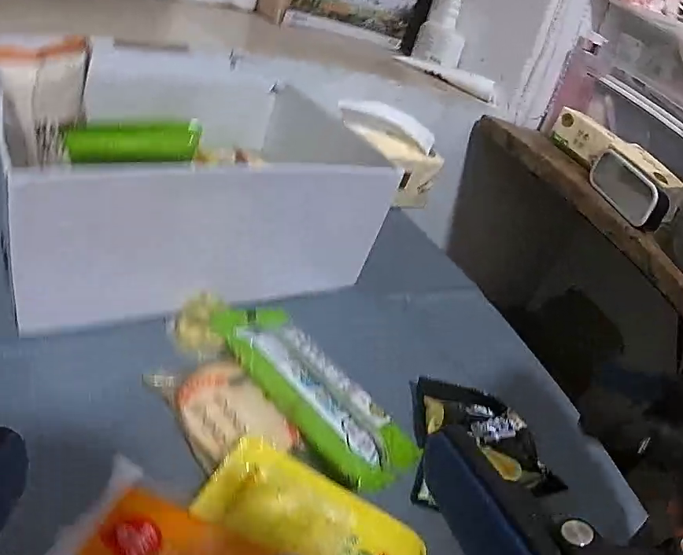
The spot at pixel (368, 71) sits 654 millimeters from the camera.
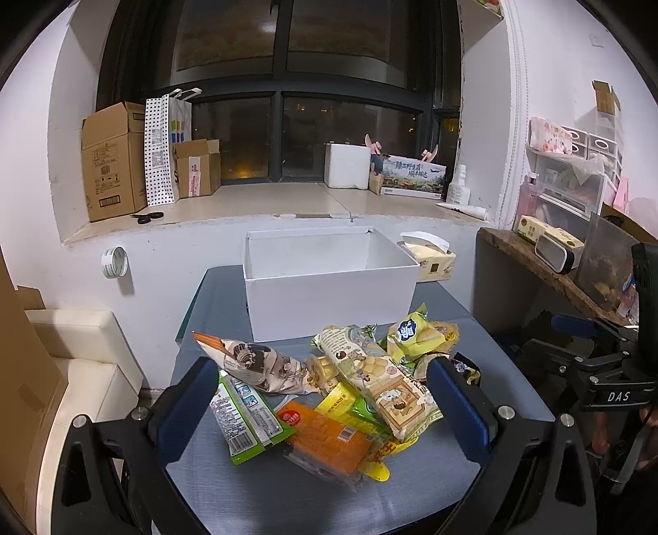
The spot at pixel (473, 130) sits 723 millimeters from the camera.
